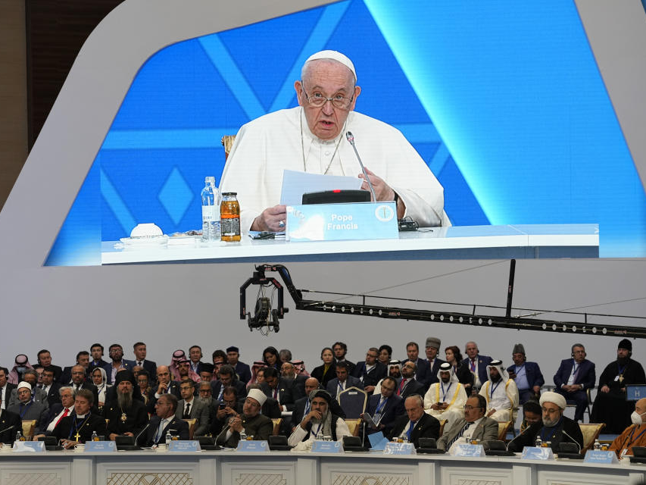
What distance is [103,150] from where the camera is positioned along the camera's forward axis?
22.6 m

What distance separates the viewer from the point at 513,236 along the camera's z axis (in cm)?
2192

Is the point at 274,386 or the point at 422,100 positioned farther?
the point at 422,100

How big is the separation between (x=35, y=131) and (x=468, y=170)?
9.95m

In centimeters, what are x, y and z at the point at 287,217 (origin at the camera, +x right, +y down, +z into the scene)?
(-40, -28, 2125)

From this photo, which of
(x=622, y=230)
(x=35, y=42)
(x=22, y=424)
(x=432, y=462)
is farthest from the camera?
(x=35, y=42)

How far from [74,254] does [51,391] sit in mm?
4004

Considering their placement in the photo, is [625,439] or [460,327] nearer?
[625,439]

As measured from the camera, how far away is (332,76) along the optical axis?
2199 centimetres

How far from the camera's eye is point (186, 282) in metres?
22.4

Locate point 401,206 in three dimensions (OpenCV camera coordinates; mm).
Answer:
(891, -411, 21757)

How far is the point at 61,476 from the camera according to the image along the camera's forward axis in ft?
43.4

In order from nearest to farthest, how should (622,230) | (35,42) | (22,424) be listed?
(22,424), (622,230), (35,42)

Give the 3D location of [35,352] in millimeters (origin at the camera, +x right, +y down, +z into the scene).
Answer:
(-3394, 1294, 22493)

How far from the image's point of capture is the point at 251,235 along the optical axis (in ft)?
72.0

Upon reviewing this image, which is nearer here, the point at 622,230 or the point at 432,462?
the point at 432,462

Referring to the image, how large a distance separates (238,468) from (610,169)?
392 inches

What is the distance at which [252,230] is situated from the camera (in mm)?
21932

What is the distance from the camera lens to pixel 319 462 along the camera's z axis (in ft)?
42.3

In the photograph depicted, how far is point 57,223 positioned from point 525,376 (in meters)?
6.24

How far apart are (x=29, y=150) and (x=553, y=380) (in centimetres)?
1261

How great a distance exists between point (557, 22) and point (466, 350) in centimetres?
439

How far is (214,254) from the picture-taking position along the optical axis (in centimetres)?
2215
